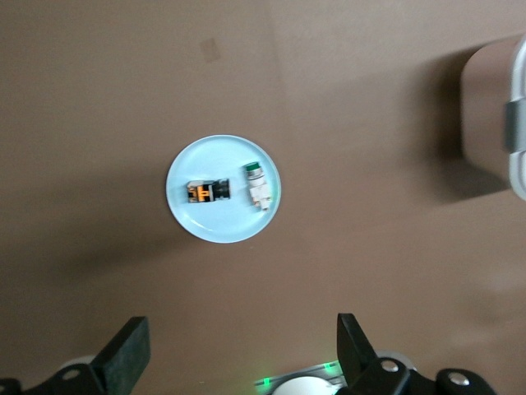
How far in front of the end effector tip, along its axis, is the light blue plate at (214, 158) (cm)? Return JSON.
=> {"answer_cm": 36.7}
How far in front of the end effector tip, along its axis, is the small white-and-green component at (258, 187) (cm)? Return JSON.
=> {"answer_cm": 35.1}
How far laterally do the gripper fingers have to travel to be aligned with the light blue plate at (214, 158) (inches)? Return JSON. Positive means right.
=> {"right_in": -2.9}
